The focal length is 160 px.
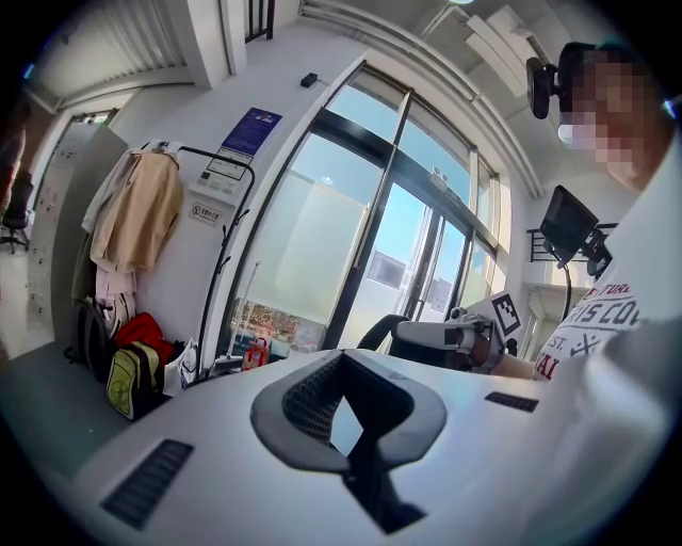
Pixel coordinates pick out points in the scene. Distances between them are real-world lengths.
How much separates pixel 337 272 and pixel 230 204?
1.078 m

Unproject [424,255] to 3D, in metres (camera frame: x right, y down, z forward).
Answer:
(0.997, -0.212, 1.814)

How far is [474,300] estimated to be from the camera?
2.154 m

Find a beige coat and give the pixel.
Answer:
(134, 213)

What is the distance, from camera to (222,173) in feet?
2.937

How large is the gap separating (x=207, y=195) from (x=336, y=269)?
1.248m

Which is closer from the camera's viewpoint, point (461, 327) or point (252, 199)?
point (461, 327)

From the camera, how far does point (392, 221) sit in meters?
1.685

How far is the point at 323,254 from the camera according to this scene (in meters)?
1.532

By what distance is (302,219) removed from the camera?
145.4 centimetres

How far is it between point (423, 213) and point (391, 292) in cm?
107.8

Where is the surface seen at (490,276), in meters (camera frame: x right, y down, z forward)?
(2.665, 0.069, 2.285)

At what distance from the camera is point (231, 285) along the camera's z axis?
1208 mm

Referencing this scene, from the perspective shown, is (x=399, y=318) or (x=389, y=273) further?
(x=389, y=273)

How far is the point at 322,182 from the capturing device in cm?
149.3

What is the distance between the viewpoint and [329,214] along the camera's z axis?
1.530m

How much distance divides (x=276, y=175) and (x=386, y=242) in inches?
49.58

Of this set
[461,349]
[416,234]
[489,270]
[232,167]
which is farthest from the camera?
[489,270]

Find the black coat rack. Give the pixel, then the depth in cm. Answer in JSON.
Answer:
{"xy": [218, 268], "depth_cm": 77.5}
